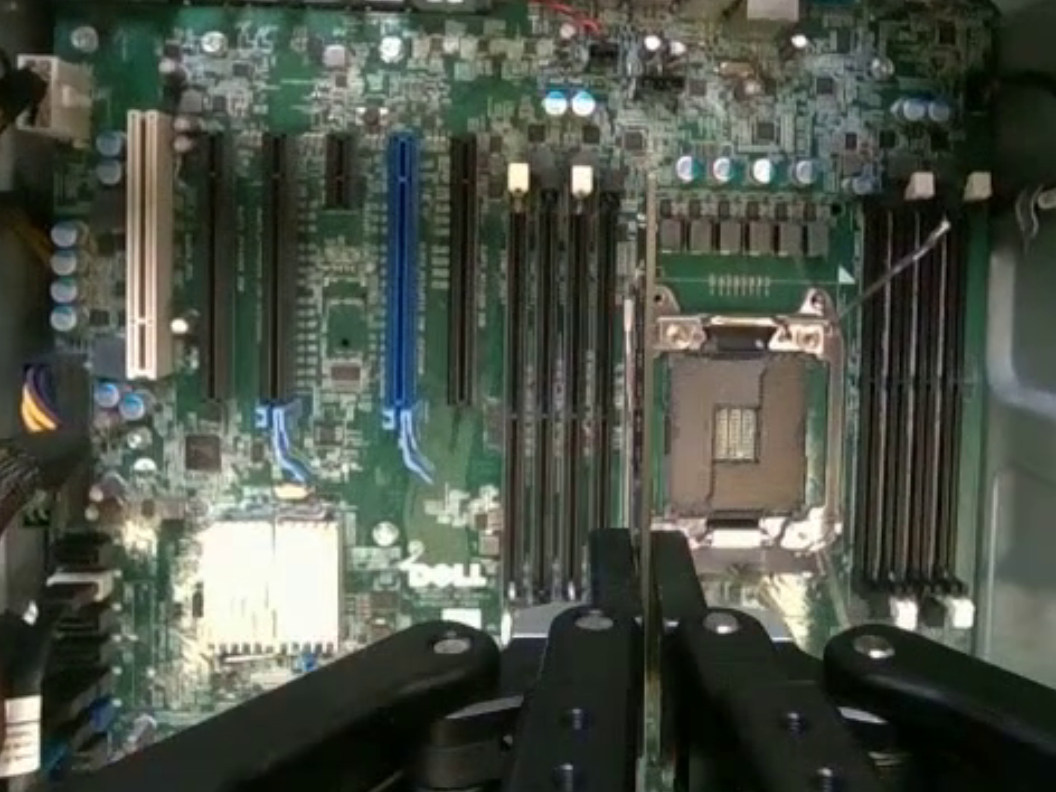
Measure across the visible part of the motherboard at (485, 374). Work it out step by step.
True size ≈ 30.4 cm
Edge pixels: (93, 378), (979, 370)
Size in pixels = sqrt((979 - 93)^2 + (378 - 370)^2) = 886 px
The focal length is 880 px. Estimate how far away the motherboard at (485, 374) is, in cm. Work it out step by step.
Distance = focal length * true size / size in pixels = 880 * 30.4 / 886 = 30.2 cm
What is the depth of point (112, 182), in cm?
28.4
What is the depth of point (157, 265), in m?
0.280
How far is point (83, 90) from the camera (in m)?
0.284
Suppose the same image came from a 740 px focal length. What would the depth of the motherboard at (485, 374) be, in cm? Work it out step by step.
Distance = focal length * true size / size in pixels = 740 * 30.4 / 886 = 25.4 cm
